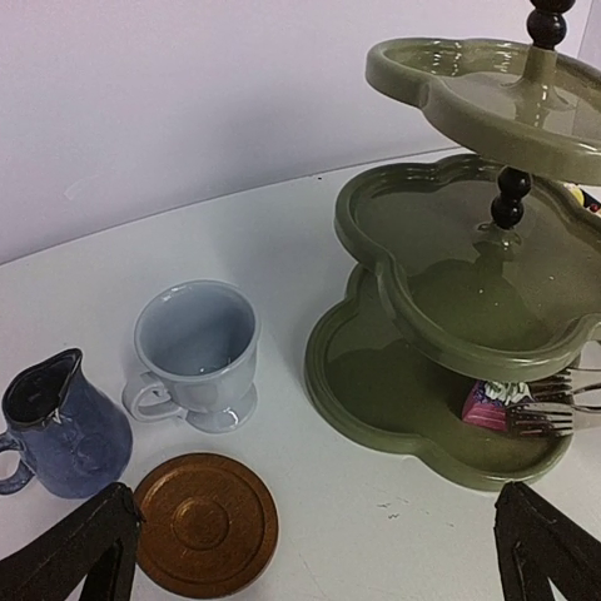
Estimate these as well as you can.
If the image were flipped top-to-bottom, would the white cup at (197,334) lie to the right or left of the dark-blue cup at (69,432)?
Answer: right
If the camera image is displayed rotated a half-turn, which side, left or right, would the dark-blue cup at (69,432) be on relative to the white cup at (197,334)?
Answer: right
